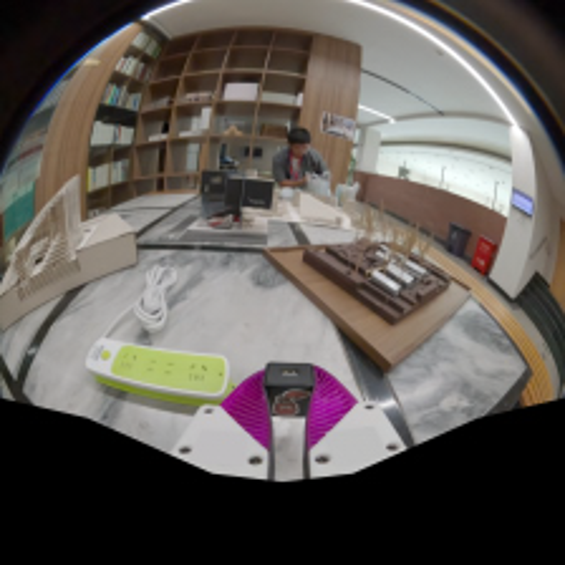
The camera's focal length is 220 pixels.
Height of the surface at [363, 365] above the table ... 0 millimeters
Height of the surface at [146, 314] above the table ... 36 millimeters
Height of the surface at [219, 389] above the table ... 31 millimeters
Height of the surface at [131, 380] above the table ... 31 millimeters
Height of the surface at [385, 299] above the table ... 29 millimeters
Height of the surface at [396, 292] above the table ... 37 millimeters
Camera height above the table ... 240 millimeters
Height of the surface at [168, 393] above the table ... 22 millimeters
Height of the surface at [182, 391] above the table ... 30 millimeters
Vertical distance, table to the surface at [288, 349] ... 0 millimeters
